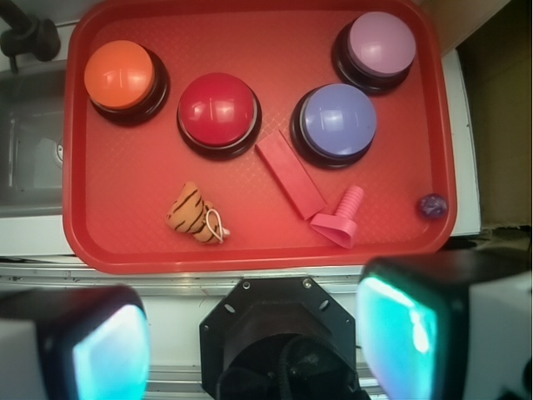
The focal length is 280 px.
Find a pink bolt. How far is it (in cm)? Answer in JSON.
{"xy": [339, 227], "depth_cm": 25.5}
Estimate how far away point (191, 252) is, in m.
0.30
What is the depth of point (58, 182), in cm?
30.9
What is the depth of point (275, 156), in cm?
28.5
